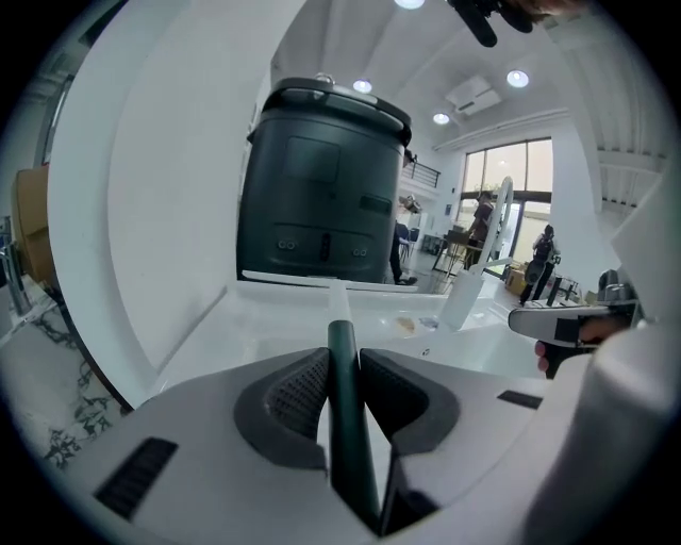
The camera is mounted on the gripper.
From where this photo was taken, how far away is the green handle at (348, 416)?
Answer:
0.079 m.
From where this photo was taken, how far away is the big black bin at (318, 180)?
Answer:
0.411 m.
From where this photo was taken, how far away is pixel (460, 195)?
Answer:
4.590 m.
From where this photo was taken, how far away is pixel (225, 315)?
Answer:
0.196 m.
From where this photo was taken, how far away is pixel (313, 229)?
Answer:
0.454 m.
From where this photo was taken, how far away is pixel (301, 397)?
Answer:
0.072 m.
